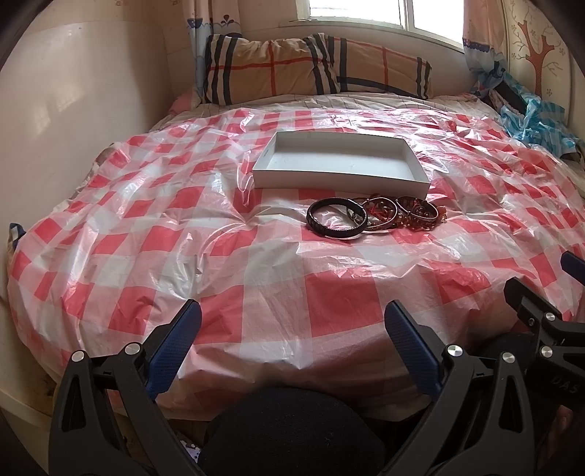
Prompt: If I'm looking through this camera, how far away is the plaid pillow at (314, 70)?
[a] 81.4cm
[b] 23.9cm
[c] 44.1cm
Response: [a] 81.4cm

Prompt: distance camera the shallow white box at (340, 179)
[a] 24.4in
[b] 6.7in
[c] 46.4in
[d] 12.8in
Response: [d] 12.8in

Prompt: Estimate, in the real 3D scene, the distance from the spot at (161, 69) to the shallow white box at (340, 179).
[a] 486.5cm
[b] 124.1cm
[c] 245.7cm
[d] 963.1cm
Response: [b] 124.1cm

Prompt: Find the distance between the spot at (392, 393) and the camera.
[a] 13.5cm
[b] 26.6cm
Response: [a] 13.5cm

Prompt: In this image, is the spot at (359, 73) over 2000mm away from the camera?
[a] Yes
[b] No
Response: [b] No

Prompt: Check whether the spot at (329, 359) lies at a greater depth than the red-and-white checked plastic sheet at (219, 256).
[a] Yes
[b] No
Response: [b] No

